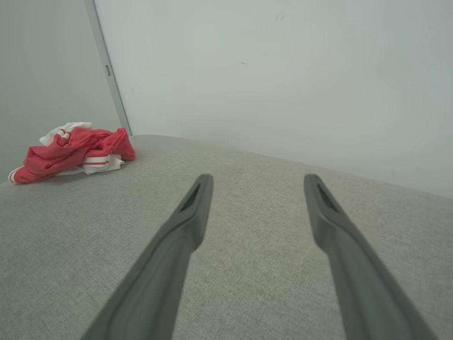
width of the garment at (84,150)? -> 87 mm.
